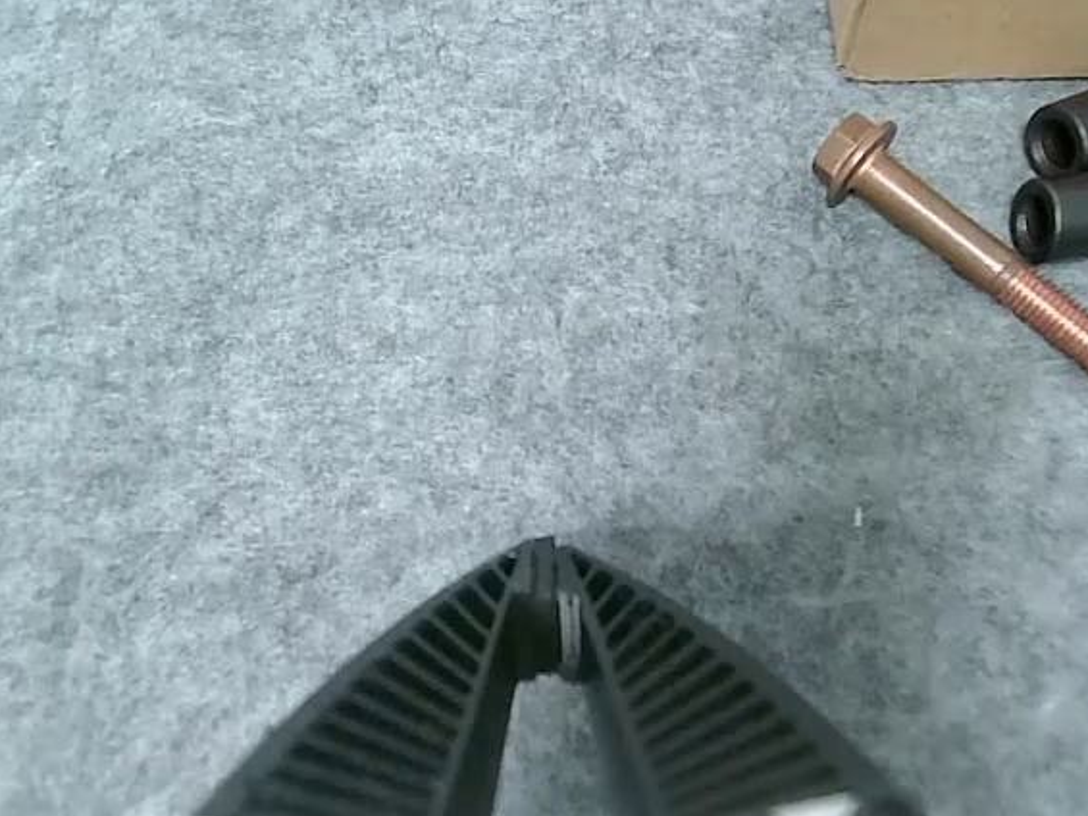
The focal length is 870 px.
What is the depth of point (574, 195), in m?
0.196
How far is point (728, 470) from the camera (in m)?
0.169
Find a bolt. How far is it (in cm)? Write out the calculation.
Pixel: (969, 247)
Opposite edges: (831, 136), (1070, 359)
Apparent span = sqrt((1070 - 831)**2 + (359 - 136)**2) = 327 px
Real span ~ 6.7 cm
Distance = focal length * real span / apparent span = 870 * 6.7 / 327 = 17.8 cm
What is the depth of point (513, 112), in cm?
20.6
